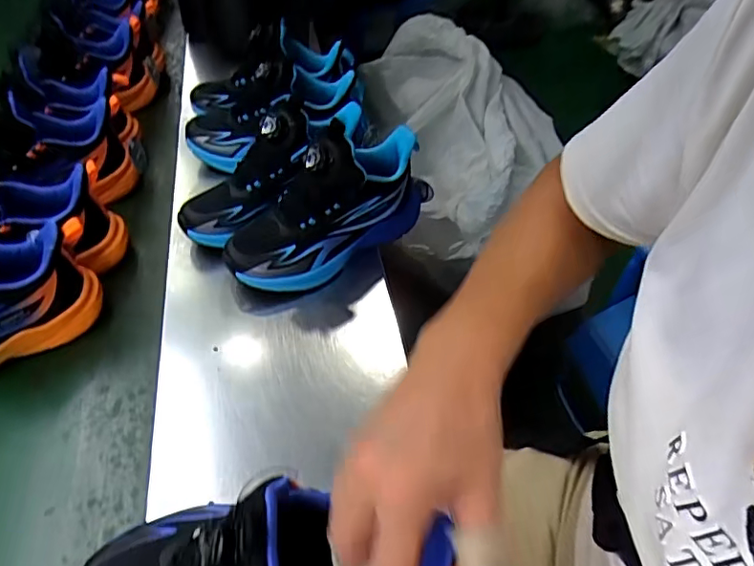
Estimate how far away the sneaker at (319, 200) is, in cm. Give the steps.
Edge pixels: (409, 127), (267, 291)
Actual size across the line of sight ≈ 23.1 cm
Size in the image = √((409 − 267)² + (291 − 127)²) = 217 px
Focal length ≈ 550 px
Distance = focal length × actual size ÷ size in the image = 550 × 23.1 ÷ 217 = 58.5 cm
